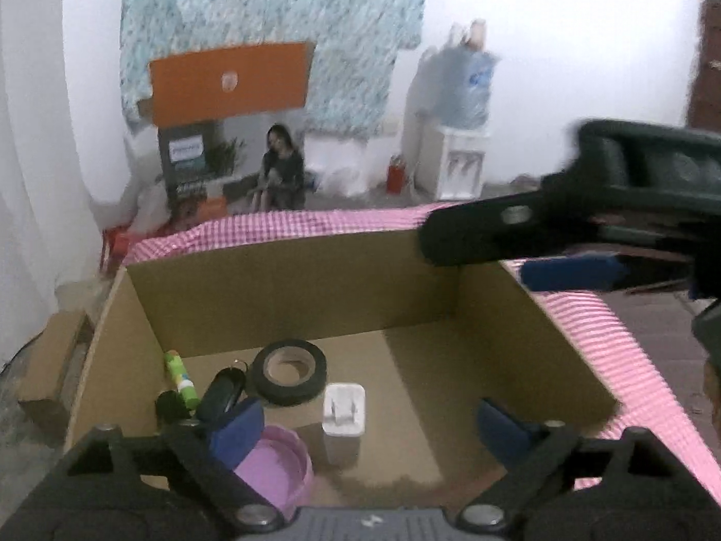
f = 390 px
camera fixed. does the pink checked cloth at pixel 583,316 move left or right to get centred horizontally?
Left

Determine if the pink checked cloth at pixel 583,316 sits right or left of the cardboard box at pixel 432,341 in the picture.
Right

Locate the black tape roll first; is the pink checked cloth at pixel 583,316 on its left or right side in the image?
Right

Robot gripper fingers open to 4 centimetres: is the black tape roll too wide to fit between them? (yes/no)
Yes

